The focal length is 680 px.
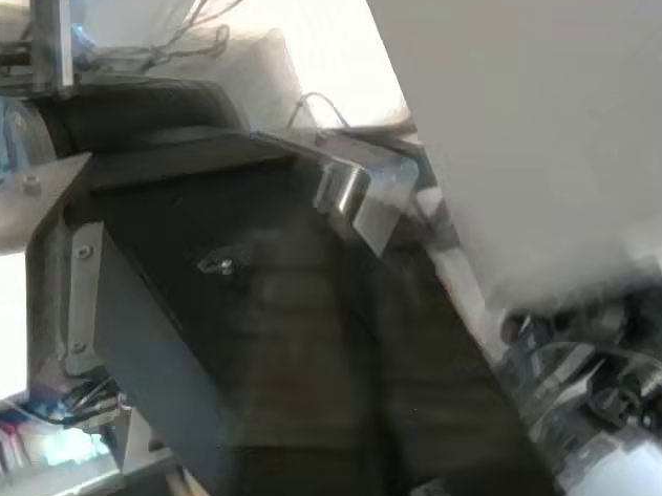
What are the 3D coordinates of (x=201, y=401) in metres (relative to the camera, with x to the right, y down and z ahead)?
(-0.071, 0.083, 0.360)

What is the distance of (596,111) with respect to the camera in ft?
0.621

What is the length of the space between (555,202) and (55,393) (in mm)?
403

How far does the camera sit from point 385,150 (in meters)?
0.546

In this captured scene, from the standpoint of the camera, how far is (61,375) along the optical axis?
1.536ft

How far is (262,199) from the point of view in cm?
45.5

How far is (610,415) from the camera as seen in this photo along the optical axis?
0.602 metres

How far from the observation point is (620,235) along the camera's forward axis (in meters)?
0.189

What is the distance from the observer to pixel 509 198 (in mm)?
207

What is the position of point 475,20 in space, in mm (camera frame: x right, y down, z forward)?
(42, -68, 207)

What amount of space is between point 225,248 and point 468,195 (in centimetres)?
22.7

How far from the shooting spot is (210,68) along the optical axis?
56.72 inches

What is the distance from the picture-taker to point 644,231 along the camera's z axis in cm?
18.5

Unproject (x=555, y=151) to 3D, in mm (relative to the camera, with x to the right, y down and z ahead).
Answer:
(63, -27, 197)
